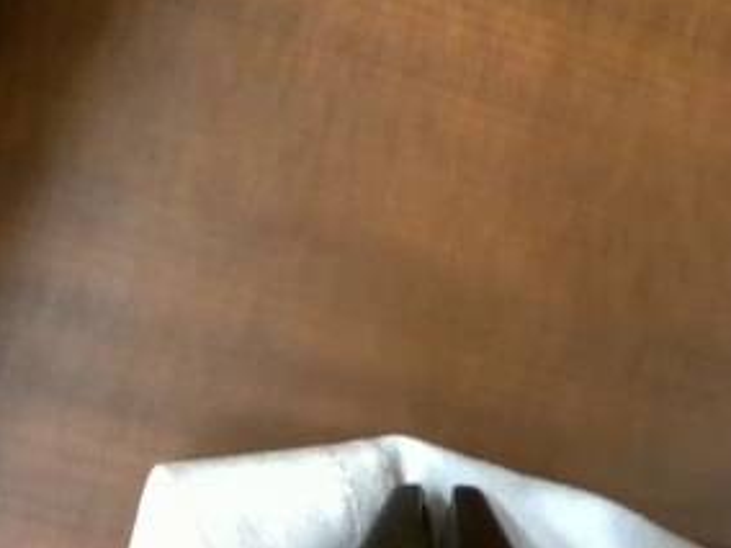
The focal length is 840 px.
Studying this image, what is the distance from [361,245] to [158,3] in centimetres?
4.0

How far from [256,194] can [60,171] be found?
2.3cm

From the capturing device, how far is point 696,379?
4.19 inches

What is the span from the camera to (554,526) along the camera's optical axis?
10.3 centimetres

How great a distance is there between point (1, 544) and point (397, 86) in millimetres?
72

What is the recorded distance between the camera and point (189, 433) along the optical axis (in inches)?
4.02

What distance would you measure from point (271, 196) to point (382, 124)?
0.02 meters

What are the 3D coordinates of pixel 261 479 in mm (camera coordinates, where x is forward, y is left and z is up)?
(101, 12, -24)

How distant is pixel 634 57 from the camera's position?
11.0cm

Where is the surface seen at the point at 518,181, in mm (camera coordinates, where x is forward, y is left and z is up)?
(108, -20, 12)

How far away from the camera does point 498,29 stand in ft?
0.36

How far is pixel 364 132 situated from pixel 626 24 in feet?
0.13

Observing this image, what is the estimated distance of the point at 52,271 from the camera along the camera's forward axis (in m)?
0.10

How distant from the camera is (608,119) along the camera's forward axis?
10.9 centimetres

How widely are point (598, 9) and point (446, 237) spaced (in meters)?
0.04

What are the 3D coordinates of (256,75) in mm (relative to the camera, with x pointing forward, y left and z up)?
(107, 14, 25)

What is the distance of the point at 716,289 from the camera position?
0.354ft

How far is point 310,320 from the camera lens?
4.10 inches
